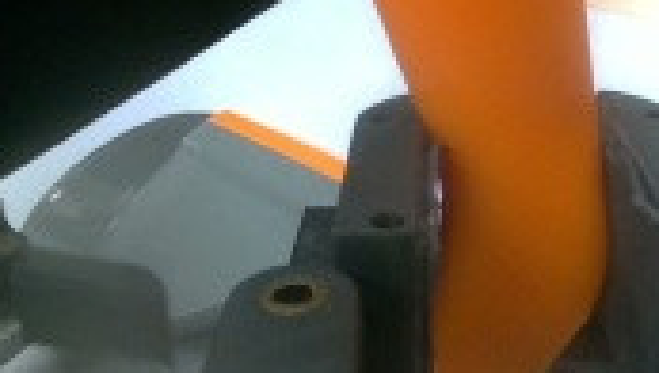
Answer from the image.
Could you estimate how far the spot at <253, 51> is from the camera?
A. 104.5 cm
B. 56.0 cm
B.
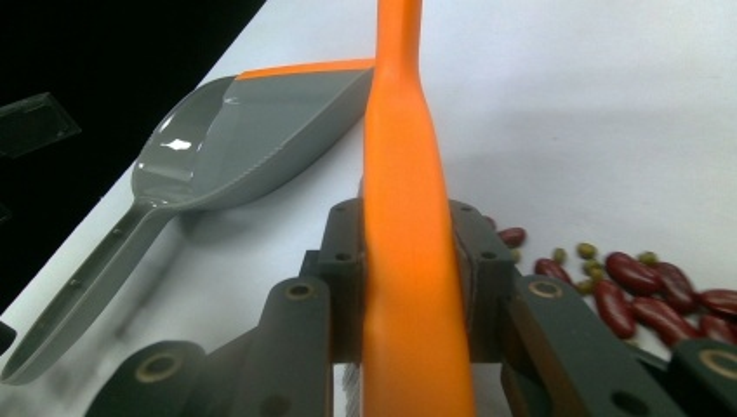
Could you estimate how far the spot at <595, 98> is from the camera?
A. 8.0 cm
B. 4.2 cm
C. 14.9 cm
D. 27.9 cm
C.
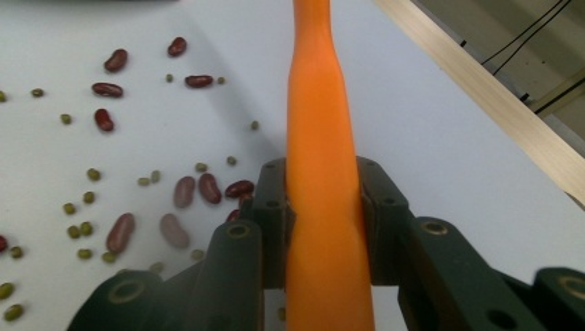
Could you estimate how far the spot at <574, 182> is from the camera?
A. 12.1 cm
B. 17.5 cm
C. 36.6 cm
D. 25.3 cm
D.
